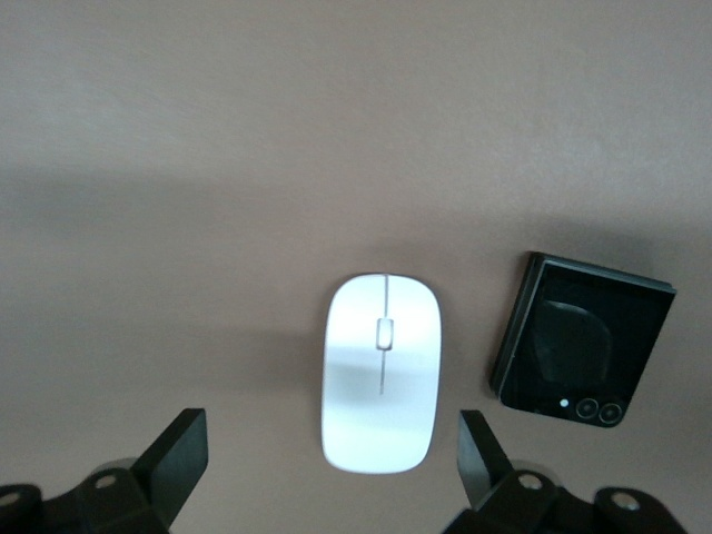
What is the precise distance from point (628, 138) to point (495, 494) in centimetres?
19.3

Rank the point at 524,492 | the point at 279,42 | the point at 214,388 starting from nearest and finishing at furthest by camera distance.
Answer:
the point at 524,492
the point at 279,42
the point at 214,388

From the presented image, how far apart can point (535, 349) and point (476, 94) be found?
0.434ft

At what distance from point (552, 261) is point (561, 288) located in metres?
0.015

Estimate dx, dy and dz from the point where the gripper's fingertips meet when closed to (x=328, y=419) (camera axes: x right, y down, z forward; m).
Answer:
(-0.005, 0.013, 0.053)

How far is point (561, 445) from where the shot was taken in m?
0.248

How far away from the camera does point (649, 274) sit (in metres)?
0.228

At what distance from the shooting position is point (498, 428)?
9.64 inches

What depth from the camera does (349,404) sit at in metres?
0.214

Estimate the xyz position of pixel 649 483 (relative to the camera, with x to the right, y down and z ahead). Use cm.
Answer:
(17.3, 12.6, 25.5)

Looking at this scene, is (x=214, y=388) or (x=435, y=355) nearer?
(x=435, y=355)

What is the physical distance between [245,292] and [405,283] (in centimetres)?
8.3

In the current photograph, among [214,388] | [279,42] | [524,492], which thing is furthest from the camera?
[214,388]

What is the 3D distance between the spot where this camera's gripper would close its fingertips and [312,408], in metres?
0.079

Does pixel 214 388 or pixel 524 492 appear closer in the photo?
pixel 524 492

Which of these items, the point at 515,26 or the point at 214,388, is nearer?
the point at 515,26

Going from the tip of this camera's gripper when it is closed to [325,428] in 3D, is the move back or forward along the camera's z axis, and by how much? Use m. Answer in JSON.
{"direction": "forward", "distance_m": 0.055}

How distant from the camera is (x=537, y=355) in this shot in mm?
224

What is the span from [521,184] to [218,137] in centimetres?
15.2

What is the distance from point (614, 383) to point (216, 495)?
0.761ft

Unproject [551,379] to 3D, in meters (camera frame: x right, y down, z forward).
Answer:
(0.102, 0.057, 0.227)

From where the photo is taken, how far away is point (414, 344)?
8.23 inches

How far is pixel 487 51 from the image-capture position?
0.204 meters

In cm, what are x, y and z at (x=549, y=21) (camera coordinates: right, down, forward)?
(9.0, -11.8, 20.2)

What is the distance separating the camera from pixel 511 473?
0.112m

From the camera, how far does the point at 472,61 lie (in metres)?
0.205

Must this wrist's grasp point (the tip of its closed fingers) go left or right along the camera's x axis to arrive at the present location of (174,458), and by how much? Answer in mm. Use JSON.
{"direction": "left", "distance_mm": 44}
